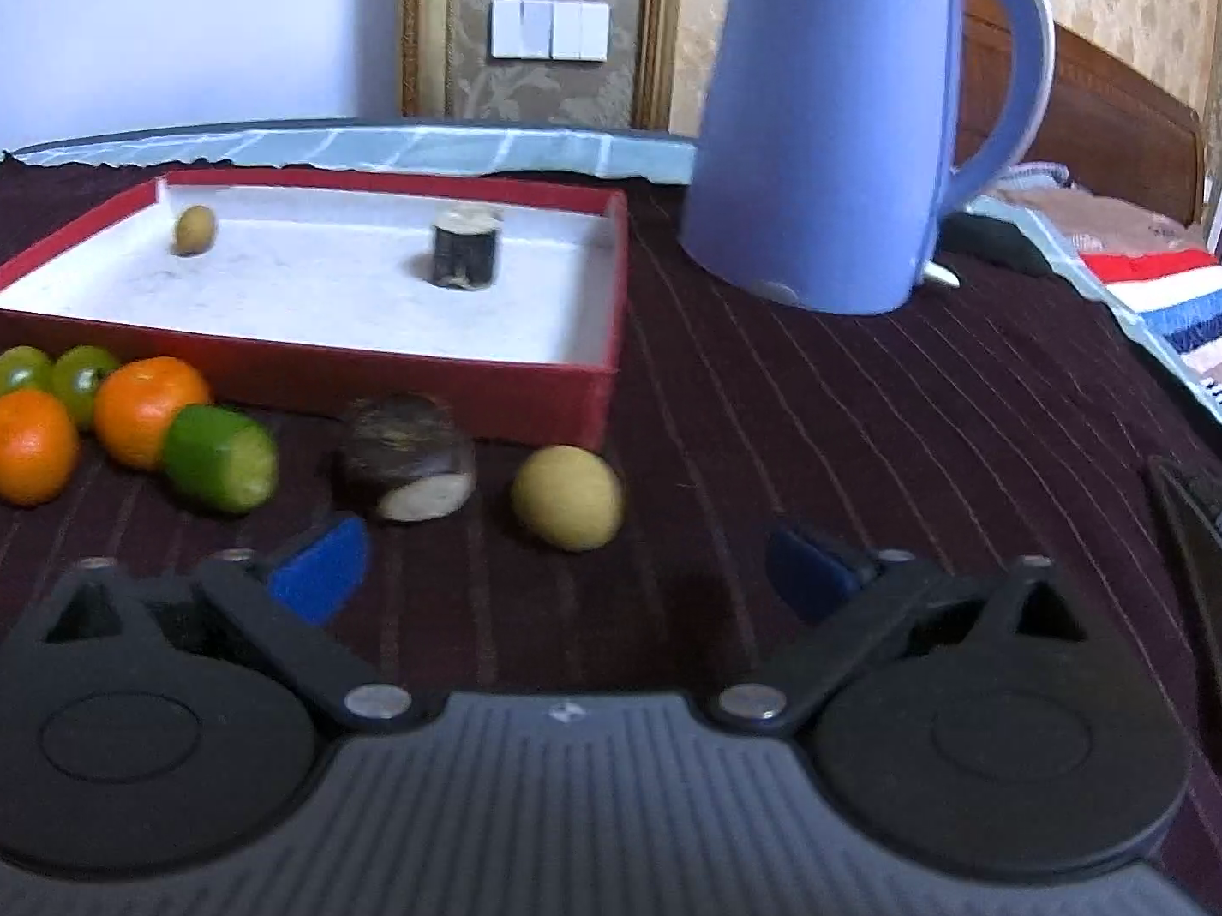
Does the small yellow ball fruit at [565, 493] measure less than 5 cm from side to side? Answer yes or no. yes
Which one is closer to the lens, the red tray or the small yellow ball fruit at [565, 493], in this image? the small yellow ball fruit
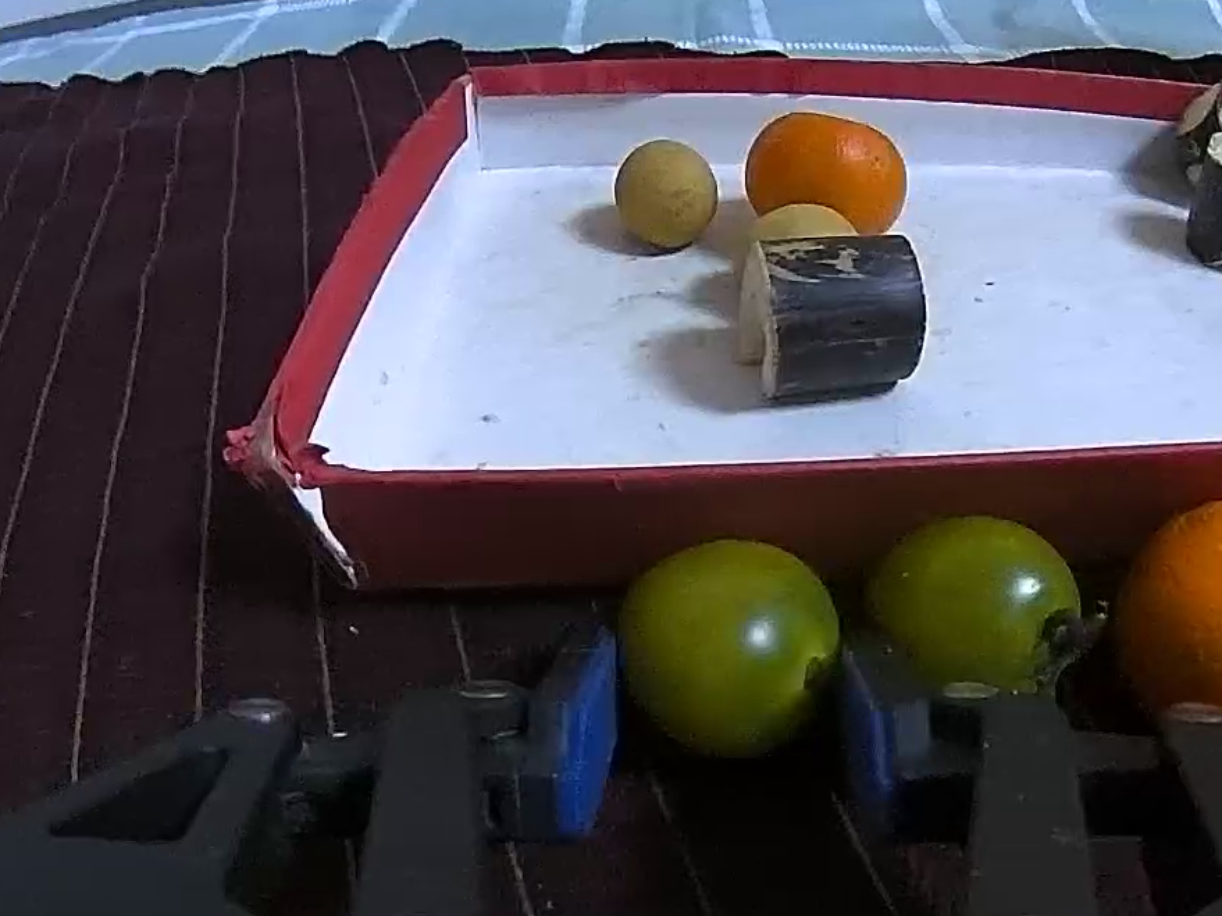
Does the green fruit at [724, 630] measure less than 2 cm from side to side? Answer yes or no. no
Which one is closer to the lens, the yellow fruit at [663, 191] or the red tray, in this image? the red tray
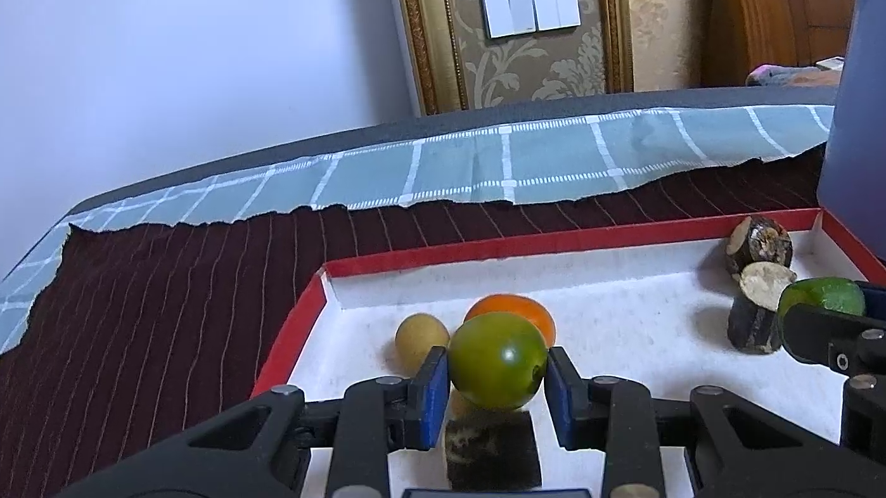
Does the green tomato at [495, 353] measure less than 6 cm from side to side? Answer yes or no. yes
Which one is closer to the lens, the dark striped cloth or the green tomato at [495, 353], in this image? the green tomato
